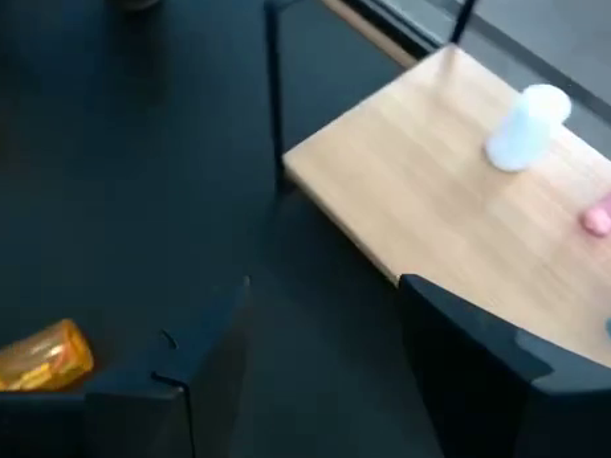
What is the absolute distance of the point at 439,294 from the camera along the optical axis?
0.304 feet

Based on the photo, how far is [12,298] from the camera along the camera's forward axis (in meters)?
0.324

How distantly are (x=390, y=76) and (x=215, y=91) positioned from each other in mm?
174

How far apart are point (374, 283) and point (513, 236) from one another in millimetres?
105

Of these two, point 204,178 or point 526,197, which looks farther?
point 204,178

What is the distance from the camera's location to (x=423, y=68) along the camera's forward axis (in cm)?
37.3

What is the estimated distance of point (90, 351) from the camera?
0.310 metres

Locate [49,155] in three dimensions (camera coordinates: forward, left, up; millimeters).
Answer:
(380, 231, 66)

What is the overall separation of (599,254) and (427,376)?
0.917 ft

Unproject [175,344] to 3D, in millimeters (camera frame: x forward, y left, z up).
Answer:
(70, 21, -19)

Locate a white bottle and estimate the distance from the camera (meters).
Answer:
[524, 129], 0.293 meters

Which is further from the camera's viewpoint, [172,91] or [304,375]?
[172,91]

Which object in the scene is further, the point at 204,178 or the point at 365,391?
the point at 204,178

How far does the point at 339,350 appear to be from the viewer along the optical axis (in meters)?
0.315

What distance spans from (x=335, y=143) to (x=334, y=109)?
0.291 feet

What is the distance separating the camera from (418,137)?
34.2 centimetres

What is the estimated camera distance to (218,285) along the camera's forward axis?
1.095 ft

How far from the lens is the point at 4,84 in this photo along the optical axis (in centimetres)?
41.4
